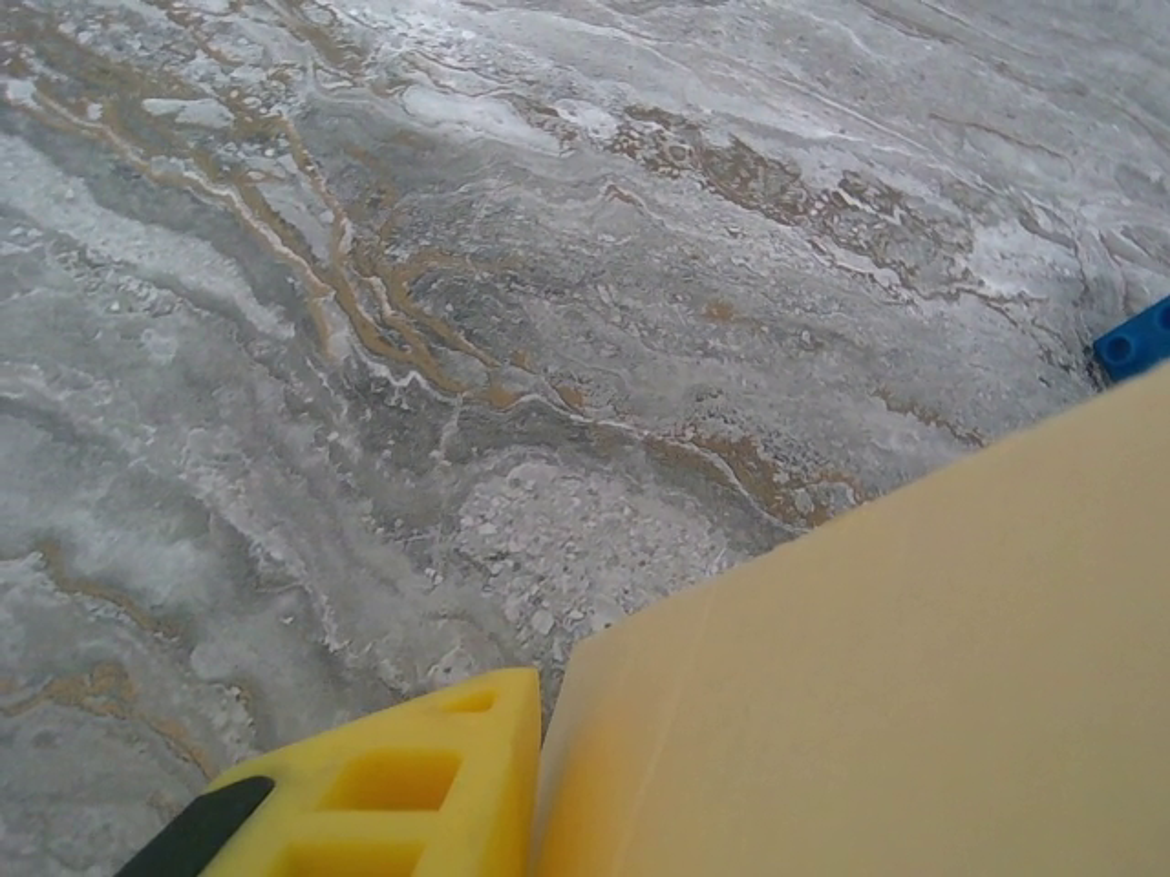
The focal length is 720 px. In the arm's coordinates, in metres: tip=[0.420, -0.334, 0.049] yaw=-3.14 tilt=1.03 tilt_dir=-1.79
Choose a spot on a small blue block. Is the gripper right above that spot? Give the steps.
Small blue block: at (1127, 351)
Where the gripper would land: (543, 740)
Gap right in the picture ≈ 0.169 m
Gap up in the picture ≈ 0.113 m
Picture right, in the arm's axes = (cos(yaw), sin(yaw)) = (cos(-3.14), sin(-3.14)) = (-1.000, -0.002)
Picture up, in the arm's axes = (-sin(yaw), cos(yaw)) = (0.002, -1.000)
Move = gap right × picture right + gap up × picture up = 0.169 × (-1.000, -0.002) + 0.113 × (0.002, -1.000) = (-0.169, -0.113) m
Goal = tip + move = (0.420, -0.334) + (-0.169, -0.113) = (0.251, -0.447) m
Length of the move = √((-0.169)² + (-0.113)²) = 0.203 m
Lined up (within 0.02 m)? 0.203 ≥ 0.02, so no
